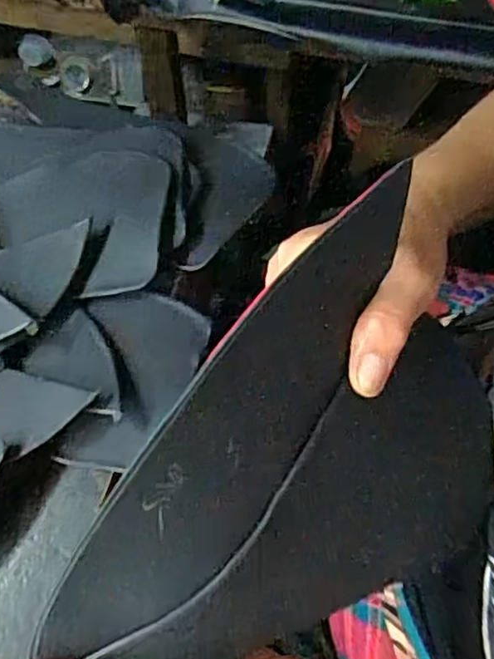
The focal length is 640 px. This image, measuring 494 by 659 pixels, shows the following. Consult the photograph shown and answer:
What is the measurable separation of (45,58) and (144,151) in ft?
2.917

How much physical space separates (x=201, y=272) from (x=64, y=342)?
8.7 centimetres

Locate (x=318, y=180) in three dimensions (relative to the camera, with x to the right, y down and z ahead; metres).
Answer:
(0.118, -0.247, 1.039)

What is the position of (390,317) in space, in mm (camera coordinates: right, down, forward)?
(58, -5, 259)

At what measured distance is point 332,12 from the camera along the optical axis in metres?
0.631

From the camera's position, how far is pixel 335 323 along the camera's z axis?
0.257 metres

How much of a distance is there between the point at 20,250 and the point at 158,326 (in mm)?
89

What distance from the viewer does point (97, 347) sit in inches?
13.74

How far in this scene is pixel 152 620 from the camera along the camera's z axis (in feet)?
0.744

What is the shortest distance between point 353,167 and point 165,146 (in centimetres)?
69.6

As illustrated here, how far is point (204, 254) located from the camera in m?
0.379

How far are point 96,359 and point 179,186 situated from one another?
0.116 meters

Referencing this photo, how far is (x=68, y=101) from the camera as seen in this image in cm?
105.4

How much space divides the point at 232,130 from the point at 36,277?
0.668 m

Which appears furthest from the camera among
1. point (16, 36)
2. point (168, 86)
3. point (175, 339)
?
point (16, 36)

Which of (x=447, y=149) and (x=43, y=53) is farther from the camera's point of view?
(x=43, y=53)

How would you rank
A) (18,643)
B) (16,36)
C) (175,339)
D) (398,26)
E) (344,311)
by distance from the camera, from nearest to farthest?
(344,311), (18,643), (175,339), (398,26), (16,36)

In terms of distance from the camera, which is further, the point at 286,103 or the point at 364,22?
the point at 286,103

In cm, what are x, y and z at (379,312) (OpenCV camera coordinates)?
(5.4, -0.7, 25.9)

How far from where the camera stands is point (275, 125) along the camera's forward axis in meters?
0.969

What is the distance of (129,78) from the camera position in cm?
102.6

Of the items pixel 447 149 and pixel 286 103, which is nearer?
pixel 447 149

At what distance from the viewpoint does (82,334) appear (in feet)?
1.166
